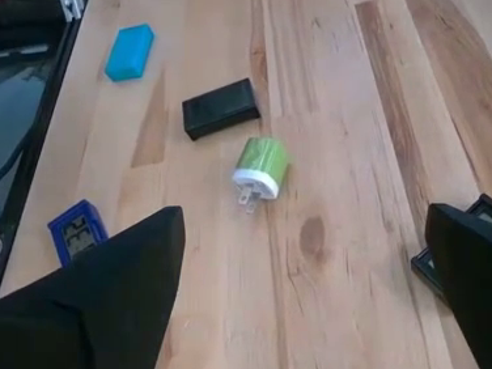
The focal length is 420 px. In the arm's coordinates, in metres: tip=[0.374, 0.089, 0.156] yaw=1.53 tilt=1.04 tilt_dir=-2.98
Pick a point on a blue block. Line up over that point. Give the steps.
Blue block: at (132, 42)
Spot straight below the gripper: (387, 353)
Offset right in the picture: about -0.206 m
Offset up in the picture: about 0.297 m
Picture right, in the arm's axes = (cos(yaw), sin(yaw)) = (cos(1.53), sin(1.53)) = (0.041, 0.999)
Picture up, in the arm's axes = (-sin(yaw), cos(yaw)) = (-0.999, 0.041)
Move = offset right * picture right + offset up * picture up = -0.206 * (0.041, 0.999) + 0.297 * (-0.999, 0.041) = (-0.305, -0.194) m
Target = tip + move = (0.374, 0.089) + (-0.305, -0.194) = (0.069, -0.105) m
Length of the move = sqrt((-0.305)^2 + (-0.194)^2) = 0.361 m
Lined up before moving (within 0.02 m)? 0.361 >= 0.02, so no
